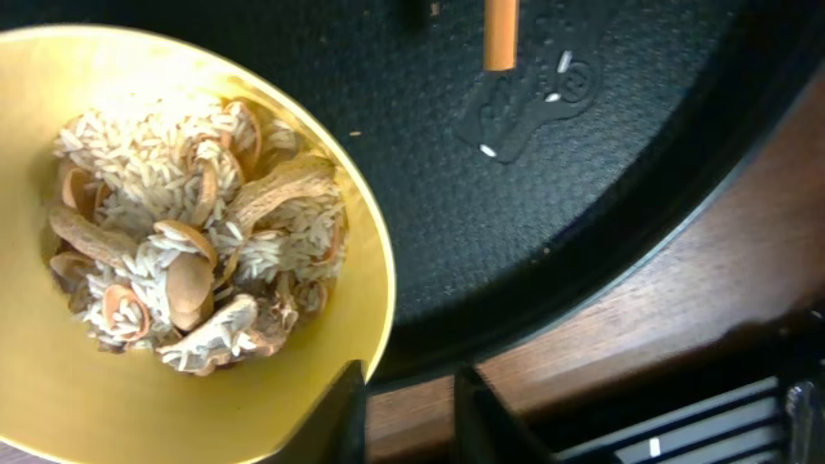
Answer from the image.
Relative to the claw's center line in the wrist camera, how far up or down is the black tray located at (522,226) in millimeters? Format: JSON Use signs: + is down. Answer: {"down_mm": -3}
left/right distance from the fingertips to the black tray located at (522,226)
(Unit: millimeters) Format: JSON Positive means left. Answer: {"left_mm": -43}
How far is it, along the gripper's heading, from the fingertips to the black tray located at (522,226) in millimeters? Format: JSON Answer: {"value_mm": 76}
